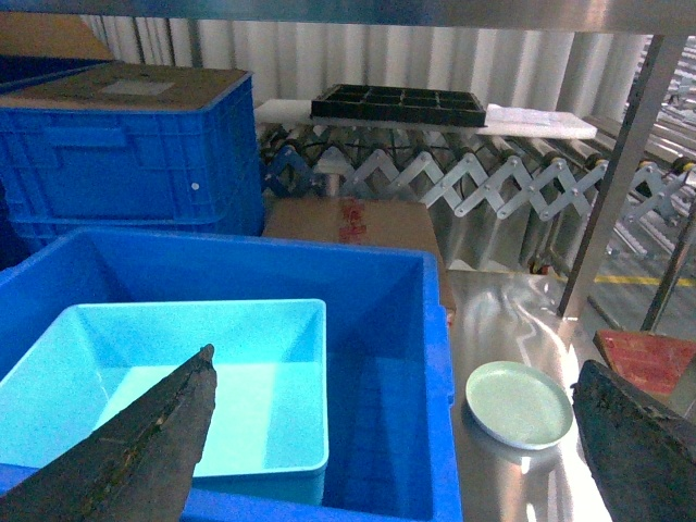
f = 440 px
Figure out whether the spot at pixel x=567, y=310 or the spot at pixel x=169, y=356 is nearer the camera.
the spot at pixel x=169, y=356

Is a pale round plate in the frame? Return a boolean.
true

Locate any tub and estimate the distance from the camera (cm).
x=256, y=397, 54.3 cm

